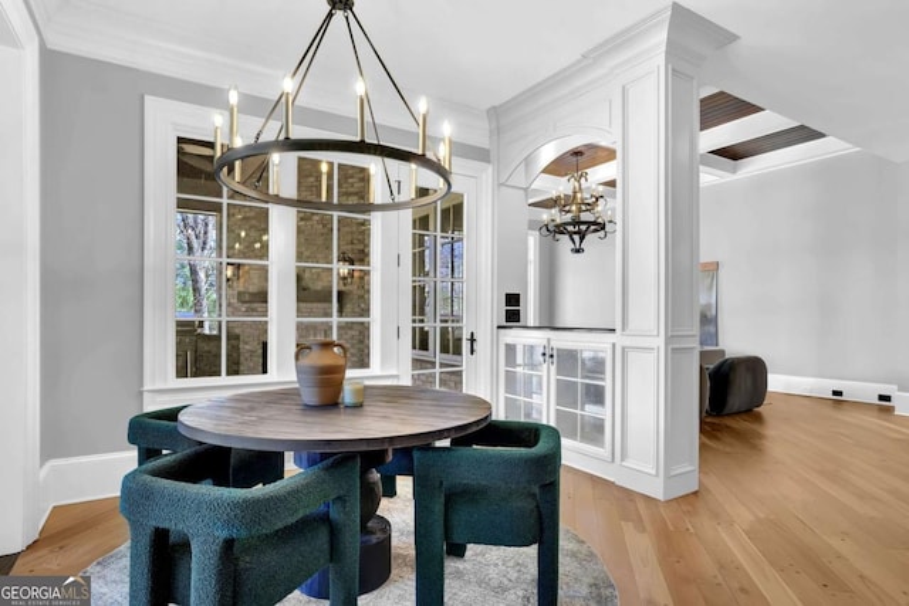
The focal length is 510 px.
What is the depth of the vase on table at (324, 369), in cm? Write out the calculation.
Opposite edges: (320, 339), (320, 406)
True span ≈ 27.7 cm
Apparent span = 406 − 339 = 67 px
Depth = focal length × true span / apparent span = 510 × 27.7 / 67 = 210.9 cm
